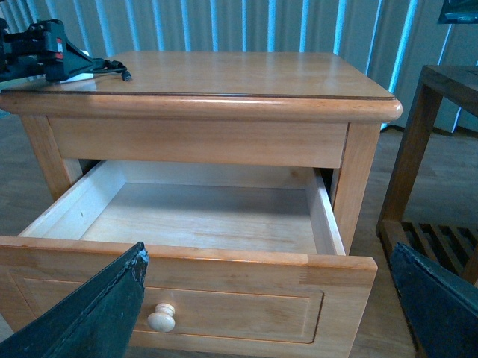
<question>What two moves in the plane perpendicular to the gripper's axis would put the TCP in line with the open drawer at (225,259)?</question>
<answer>Move the gripper 20 mm left and 107 mm down.</answer>
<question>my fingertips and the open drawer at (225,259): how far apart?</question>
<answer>151 mm in a straight line.</answer>
